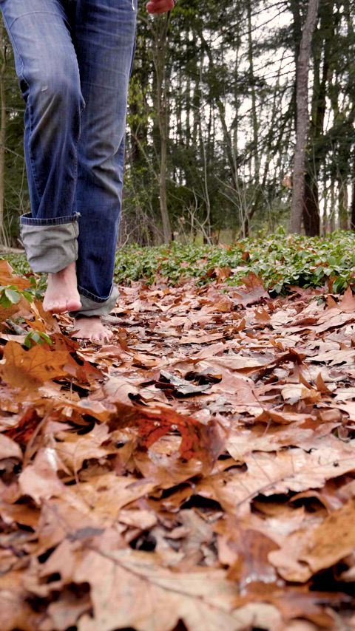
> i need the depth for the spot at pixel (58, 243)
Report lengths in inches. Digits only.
74.1
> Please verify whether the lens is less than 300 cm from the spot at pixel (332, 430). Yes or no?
Yes
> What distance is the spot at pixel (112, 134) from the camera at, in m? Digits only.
2.069
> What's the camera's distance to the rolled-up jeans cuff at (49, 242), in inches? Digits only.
73.9
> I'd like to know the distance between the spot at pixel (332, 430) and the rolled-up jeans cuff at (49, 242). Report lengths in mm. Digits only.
905
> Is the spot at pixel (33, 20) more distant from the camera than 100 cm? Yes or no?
Yes
